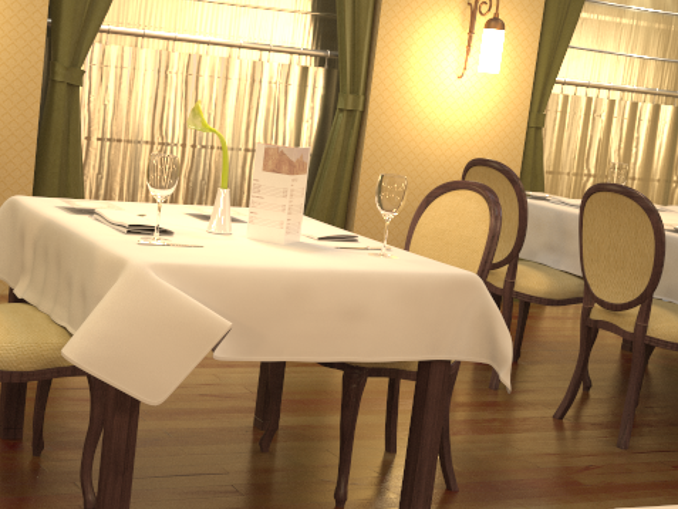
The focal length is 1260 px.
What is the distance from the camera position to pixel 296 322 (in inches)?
126

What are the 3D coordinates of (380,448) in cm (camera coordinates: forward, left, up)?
(433, -14, -66)

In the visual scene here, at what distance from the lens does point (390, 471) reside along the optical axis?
410 cm

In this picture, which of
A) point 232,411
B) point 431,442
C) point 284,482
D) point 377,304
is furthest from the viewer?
point 232,411

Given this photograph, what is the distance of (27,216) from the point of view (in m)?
3.67

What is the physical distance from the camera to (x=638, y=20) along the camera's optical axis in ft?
26.3

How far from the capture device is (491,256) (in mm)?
3869

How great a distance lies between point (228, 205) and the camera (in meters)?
3.60

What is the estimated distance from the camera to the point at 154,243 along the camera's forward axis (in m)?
3.24

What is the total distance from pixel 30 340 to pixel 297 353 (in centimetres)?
70

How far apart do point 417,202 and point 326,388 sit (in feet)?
7.63

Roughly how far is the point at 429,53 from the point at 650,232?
2.66 metres

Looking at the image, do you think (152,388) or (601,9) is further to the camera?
(601,9)

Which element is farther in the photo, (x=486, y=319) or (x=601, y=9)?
(x=601, y=9)

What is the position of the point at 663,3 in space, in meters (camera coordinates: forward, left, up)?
(8.09, -2.01, 1.57)

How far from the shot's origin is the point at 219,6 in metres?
6.58

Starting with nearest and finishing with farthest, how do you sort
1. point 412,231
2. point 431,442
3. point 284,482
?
point 431,442 < point 284,482 < point 412,231

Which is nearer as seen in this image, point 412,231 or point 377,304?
point 377,304

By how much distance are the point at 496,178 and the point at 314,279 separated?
2.30 metres

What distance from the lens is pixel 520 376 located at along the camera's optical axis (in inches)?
225

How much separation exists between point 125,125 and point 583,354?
268cm

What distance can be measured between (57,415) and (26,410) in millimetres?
114

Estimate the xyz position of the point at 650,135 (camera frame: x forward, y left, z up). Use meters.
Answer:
(8.17, -1.95, 0.75)
